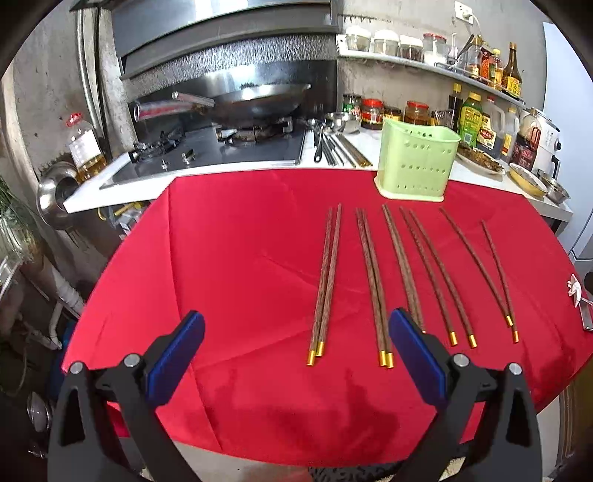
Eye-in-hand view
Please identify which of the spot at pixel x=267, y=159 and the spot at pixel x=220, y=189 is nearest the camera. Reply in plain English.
That's the spot at pixel x=220, y=189.
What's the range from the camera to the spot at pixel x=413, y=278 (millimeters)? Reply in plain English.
Around 262 millimeters.
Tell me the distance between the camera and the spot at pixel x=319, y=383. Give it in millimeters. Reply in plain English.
The camera is 186 millimeters from the spot at pixel x=319, y=383.
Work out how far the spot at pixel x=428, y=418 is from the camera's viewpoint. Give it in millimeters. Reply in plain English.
It's about 145 millimeters away.
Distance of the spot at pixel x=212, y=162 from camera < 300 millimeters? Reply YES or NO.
NO
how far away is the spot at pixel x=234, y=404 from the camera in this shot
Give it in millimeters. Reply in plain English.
It's 173 millimeters away.
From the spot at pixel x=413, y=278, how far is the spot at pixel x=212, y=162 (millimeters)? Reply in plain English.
Best guess: 517 millimeters.
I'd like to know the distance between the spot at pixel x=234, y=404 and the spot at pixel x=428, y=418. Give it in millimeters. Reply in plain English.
~186 millimeters
